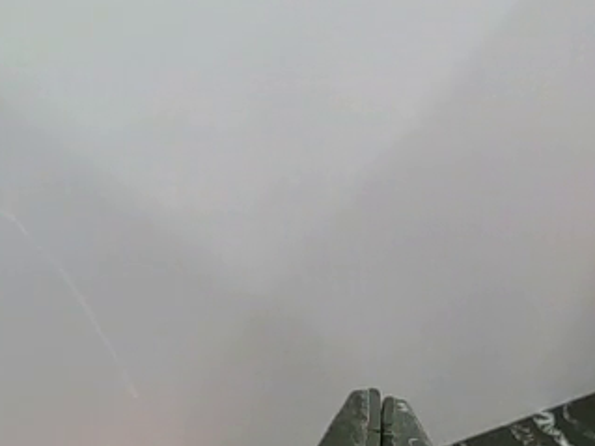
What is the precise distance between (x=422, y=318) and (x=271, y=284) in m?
0.211

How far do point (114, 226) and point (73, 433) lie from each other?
0.840 feet

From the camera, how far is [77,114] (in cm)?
71.7

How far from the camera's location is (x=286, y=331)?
869 millimetres

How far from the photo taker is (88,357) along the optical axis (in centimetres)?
81.1

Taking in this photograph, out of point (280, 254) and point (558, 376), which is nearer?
point (280, 254)

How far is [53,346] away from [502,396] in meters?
0.608

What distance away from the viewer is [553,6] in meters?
0.805

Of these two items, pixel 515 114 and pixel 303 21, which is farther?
pixel 515 114

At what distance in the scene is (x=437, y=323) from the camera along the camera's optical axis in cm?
93.0

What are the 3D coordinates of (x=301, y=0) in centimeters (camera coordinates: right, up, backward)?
(0.6, 21.1, -73.3)

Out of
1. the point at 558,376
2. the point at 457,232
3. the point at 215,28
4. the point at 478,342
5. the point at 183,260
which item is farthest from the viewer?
the point at 558,376

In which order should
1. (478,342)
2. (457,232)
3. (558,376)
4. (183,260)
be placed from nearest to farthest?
(183,260) → (457,232) → (478,342) → (558,376)

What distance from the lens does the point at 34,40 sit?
68.5cm

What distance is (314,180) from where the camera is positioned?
80.5 cm

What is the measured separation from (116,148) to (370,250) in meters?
0.302

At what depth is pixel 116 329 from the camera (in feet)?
2.649

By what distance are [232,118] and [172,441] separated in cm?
39.8

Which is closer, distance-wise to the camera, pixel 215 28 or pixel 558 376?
pixel 215 28

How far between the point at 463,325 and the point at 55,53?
1.875ft

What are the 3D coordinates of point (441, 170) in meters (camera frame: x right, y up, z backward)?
(0.168, 0.060, -0.845)

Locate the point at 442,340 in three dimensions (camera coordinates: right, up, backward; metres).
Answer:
(0.193, -0.156, -0.942)

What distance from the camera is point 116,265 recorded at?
782 mm
